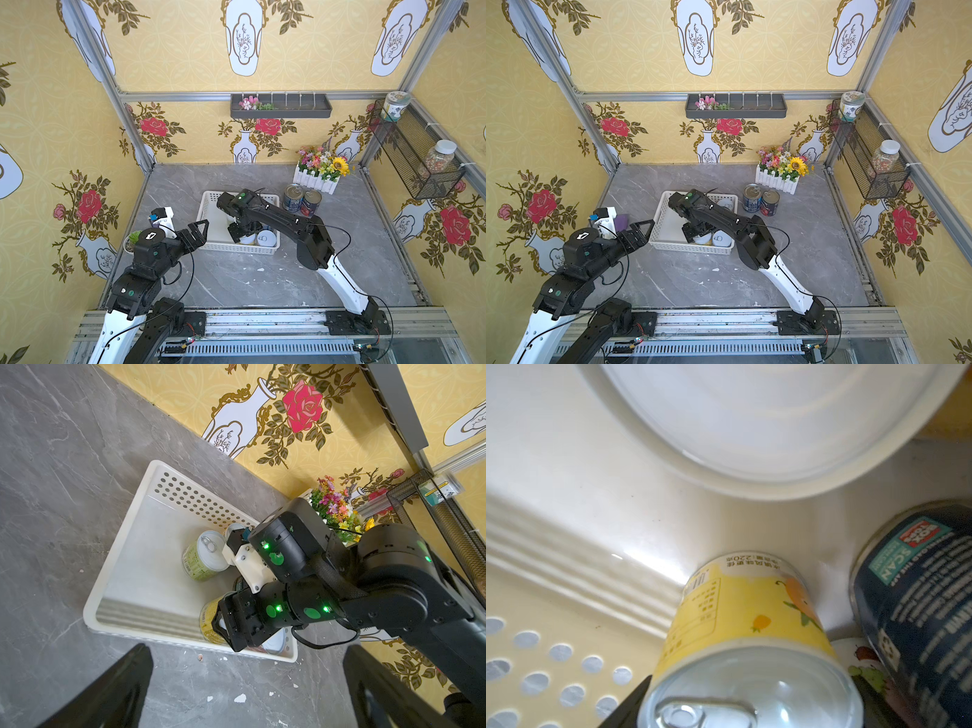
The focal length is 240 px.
Query: how far left right up down to get on the short yellow white-lidded can near (745,619)
Reply in plain English.
Result: Centering the claw on the short yellow white-lidded can near (745,619) means moving it 0.1 in left and 1.5 in up.
Query: How far off is the short yellow white-lidded can near (745,619) from whoever took this picture? Reply in plain English.
Result: From where the picture was taken, the short yellow white-lidded can near (745,619) is about 2.9 in away.
